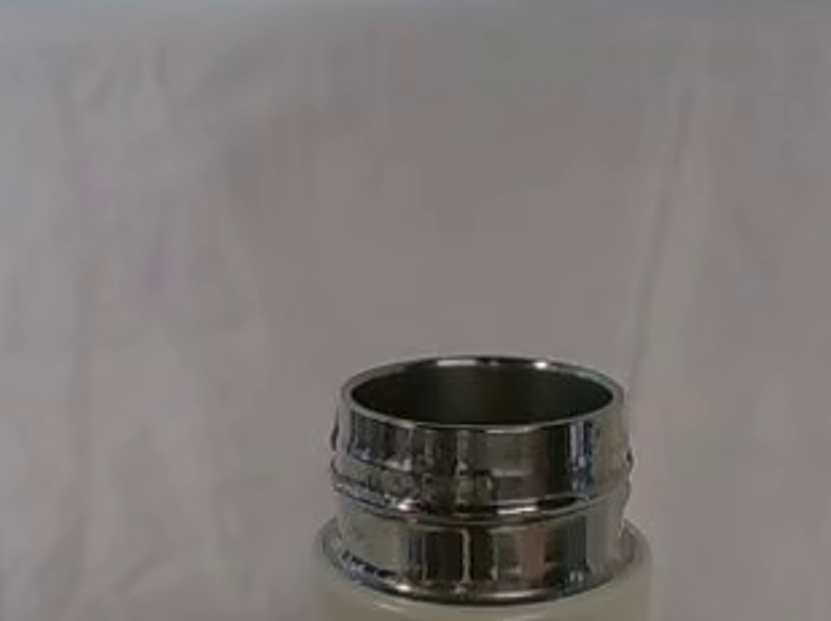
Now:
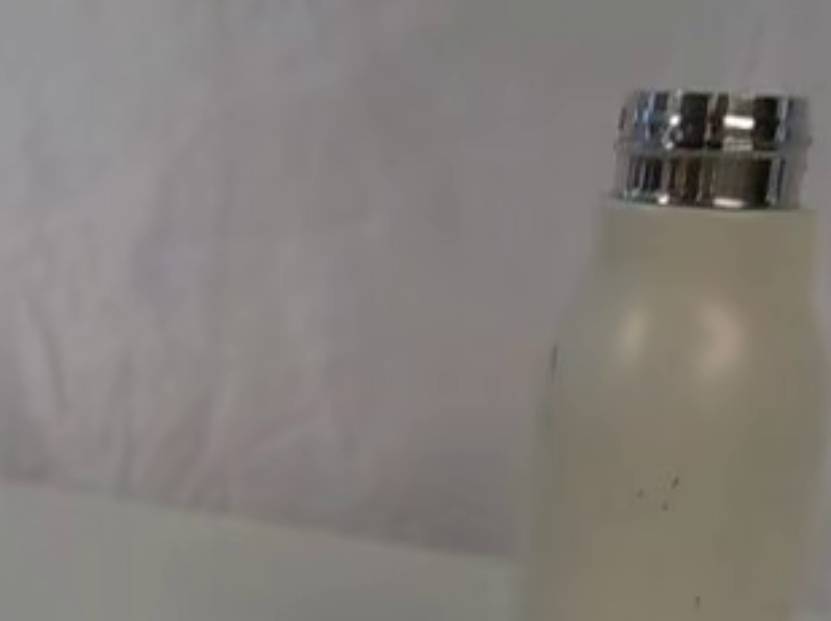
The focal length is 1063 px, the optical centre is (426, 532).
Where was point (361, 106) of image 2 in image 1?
[226, 200]
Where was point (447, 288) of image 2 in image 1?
[336, 408]
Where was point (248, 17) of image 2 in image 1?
[93, 99]
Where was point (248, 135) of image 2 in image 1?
[102, 234]
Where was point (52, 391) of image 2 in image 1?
out of view
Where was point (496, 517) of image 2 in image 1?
out of view
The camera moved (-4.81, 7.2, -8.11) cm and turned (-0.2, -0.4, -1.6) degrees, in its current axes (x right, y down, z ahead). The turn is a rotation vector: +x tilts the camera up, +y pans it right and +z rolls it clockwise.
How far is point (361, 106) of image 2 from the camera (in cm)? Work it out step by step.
Same point in image 1: (226, 200)
Lens distortion: small
With the camera's turn undone = (226, 200) rotated by (0.2, 0.4, 1.6) degrees = (243, 191)
Shift in x = 243 − 361 = -118 px
Pixels from centre = 243 − 426 = -183 px
Depth = (focal length × move right − pixels from centre × move ahead) / shift = (1063 × (-4.81) − (-183) × (-8.11)) / (-118) = (-5113.03 − 1484.13) / (-118) = -6597.16 / (-118) = 55.9 cm
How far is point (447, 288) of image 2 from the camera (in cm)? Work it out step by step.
Same point in image 1: (336, 408)
Lens distortion: small
With the camera's turn undone = (336, 408) rotated by (0.2, 0.4, 1.6) degrees = (347, 402)
Shift in y = 402 − 288 = 114 px
Pixels from centre = 402 − 532 = -130 px
Depth = (focal length × move down − pixels from centre × move ahead) / shift = (1063 × 7.2 − (-130) × (-8.11)) / 114 = (7653.6 − 1054.3) / 114 = 6599.3 / 114 = 57.9 cm
